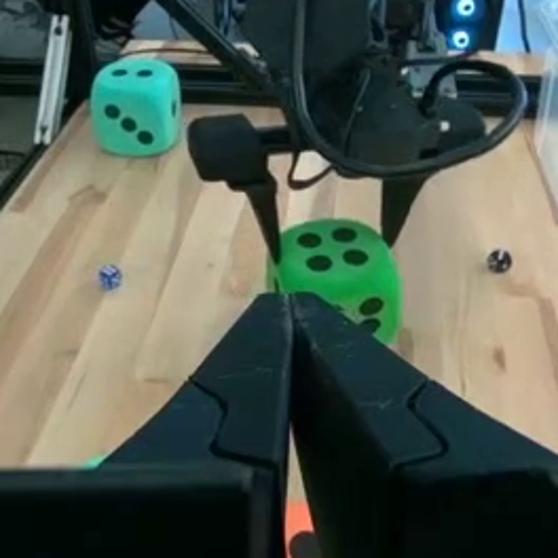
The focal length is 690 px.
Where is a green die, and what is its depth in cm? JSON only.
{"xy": [337, 263], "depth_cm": 44.5}
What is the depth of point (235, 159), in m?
0.407
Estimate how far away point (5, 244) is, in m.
0.621
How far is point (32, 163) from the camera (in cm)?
73.3
